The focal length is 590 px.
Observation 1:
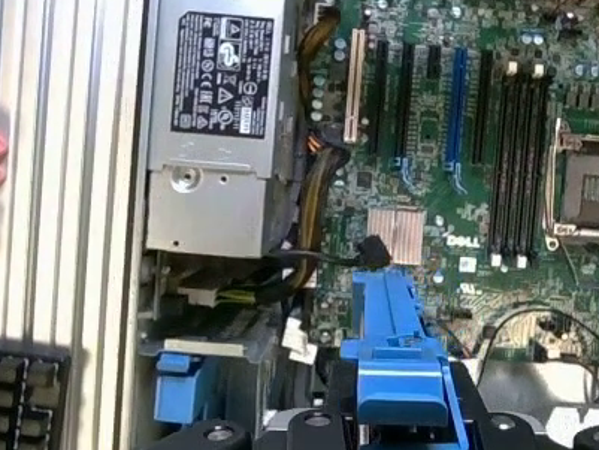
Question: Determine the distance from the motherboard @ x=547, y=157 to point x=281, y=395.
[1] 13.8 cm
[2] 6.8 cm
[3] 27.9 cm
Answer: 3

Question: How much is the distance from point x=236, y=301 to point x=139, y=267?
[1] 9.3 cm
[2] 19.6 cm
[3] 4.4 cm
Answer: 1

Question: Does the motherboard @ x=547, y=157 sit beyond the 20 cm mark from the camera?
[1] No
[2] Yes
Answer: 2

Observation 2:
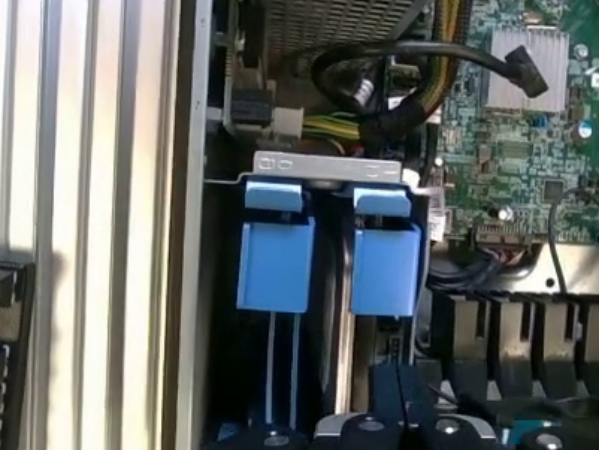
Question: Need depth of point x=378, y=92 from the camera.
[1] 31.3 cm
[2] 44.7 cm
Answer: 1

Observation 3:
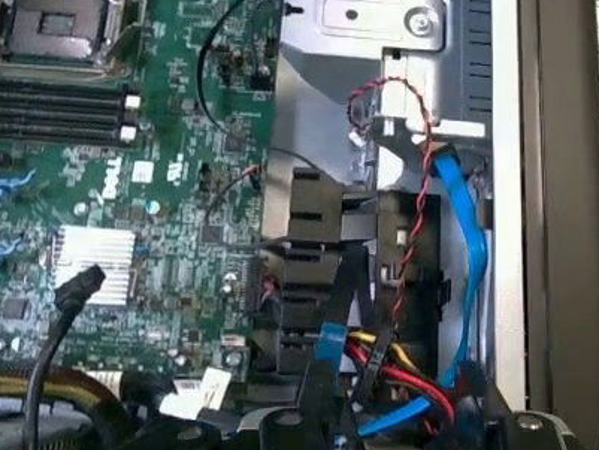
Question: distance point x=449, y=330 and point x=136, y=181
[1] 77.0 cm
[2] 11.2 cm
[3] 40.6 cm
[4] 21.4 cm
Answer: 4

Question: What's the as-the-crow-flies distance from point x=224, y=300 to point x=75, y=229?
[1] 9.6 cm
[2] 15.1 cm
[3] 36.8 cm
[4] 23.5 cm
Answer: 1

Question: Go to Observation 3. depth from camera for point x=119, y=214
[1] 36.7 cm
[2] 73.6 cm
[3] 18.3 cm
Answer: 1

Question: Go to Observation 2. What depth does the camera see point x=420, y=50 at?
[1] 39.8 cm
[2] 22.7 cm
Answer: 2

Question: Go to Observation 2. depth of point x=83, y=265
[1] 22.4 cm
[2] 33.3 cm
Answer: 2

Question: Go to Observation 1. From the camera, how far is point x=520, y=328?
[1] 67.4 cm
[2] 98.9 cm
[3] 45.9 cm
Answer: 3

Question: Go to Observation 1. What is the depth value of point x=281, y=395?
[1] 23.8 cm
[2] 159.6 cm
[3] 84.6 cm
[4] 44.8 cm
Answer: 4

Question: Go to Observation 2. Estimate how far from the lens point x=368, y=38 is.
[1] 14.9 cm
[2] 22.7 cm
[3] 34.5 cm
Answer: 2

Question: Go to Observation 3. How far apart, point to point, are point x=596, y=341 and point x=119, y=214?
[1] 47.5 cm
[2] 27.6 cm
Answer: 2

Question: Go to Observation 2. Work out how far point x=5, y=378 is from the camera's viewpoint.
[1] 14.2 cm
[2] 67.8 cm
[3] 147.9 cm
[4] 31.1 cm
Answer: 4

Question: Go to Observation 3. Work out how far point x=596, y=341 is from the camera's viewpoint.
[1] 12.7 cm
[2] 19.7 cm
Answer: 2

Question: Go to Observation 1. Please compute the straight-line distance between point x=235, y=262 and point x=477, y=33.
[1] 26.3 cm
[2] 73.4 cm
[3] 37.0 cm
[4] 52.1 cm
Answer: 1

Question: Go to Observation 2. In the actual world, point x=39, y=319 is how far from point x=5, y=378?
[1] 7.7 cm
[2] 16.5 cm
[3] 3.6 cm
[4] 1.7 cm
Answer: 3

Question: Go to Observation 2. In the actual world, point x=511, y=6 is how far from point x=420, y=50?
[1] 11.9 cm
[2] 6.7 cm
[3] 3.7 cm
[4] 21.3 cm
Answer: 1

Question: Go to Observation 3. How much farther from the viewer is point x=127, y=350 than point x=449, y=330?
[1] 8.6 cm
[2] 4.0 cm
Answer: 1

